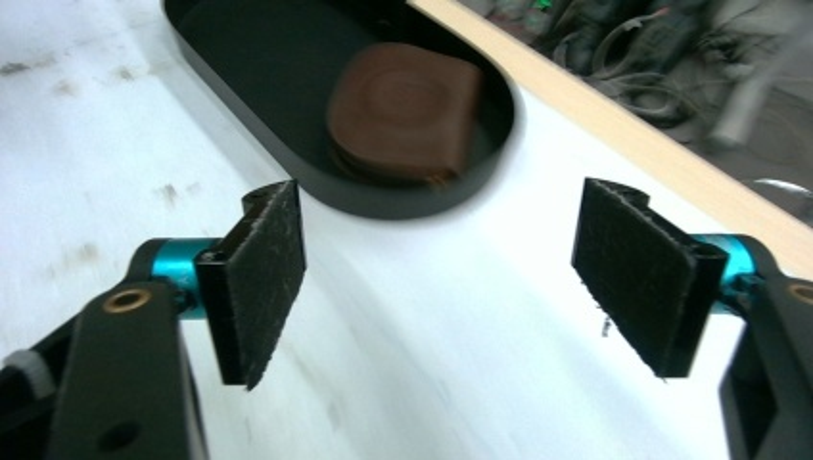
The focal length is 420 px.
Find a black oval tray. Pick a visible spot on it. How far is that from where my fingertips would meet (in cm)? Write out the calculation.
Where the fingertips would meet: pixel (438, 253), depth: about 11.2 cm
Black oval tray: pixel (269, 48), depth: about 31.8 cm
Forward = object depth - fingertip depth = 31.8 - 11.2 = 20.6 cm
Right of the fingertips: about -11.3 cm
Down from the fingertips: about -14.5 cm
Distance = sqrt(forward^2 + right^2 + down^2) = sqrt(20.6^2 + (-11.3)^2 + (-14.5)^2) = 27.6 cm
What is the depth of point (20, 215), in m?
0.221
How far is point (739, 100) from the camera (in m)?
1.252
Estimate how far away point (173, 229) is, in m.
0.224
